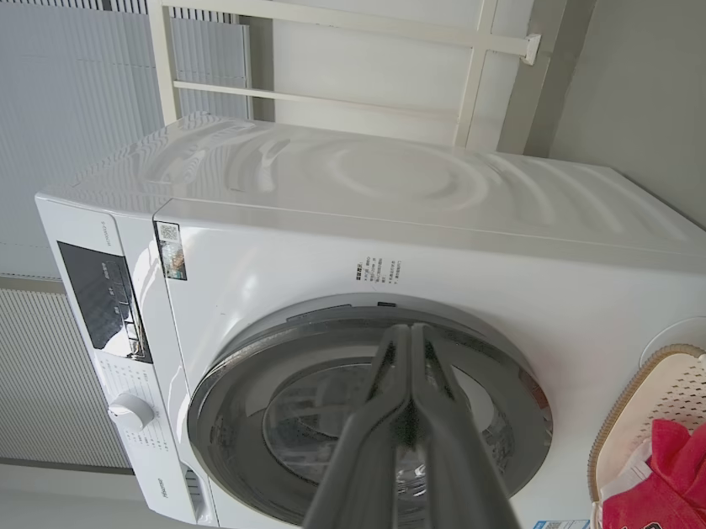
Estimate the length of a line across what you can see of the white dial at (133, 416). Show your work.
Actual size ≈ 5.6 cm
Opposite edges: (115, 398), (145, 427)
Size in pixels = √((145 - 115)² + (427 - 398)²) = 42 px
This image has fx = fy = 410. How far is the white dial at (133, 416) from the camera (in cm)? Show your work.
Distance = focal length × actual size / size in pixels = 410 × 5.6 / 42 = 54.7 cm
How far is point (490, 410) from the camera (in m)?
0.509
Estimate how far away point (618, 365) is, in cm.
50.7
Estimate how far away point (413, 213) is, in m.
0.483
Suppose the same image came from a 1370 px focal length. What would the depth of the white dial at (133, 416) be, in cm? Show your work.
Distance = focal length × actual size / size in pixels = 1370 × 5.6 / 42 = 182.7 cm
